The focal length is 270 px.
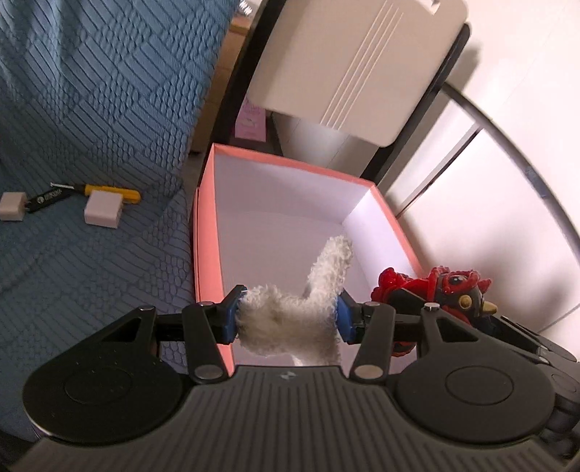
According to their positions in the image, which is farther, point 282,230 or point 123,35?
point 282,230

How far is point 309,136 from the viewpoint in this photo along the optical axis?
1.04 metres

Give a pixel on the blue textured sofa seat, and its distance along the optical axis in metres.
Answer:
[90, 254], 0.290 metres

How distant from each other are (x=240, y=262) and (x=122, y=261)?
0.17 m

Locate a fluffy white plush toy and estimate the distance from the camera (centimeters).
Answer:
(301, 308), 12.8 centimeters

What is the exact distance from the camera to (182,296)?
12.57 inches

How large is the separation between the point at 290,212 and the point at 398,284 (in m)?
0.35

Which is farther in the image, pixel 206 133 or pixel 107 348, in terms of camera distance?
pixel 206 133

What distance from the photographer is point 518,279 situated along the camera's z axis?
0.32 meters

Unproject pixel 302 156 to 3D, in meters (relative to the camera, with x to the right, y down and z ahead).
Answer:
(0.050, -0.298, 1.091)

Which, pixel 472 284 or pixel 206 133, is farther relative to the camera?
pixel 206 133

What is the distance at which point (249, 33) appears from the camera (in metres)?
0.28

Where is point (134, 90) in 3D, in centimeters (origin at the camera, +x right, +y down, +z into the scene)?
(-20.0, -17.7, 27.3)

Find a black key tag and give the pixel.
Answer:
(47,198)

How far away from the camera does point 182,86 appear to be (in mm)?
292

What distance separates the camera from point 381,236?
1.519 ft

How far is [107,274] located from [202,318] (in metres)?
0.28

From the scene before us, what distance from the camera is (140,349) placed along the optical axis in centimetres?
6.4

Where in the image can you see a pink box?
(207, 232)

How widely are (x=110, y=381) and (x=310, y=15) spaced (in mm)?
387

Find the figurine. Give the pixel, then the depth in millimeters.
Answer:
(435, 290), 144 millimeters

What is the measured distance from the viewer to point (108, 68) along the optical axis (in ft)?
0.78
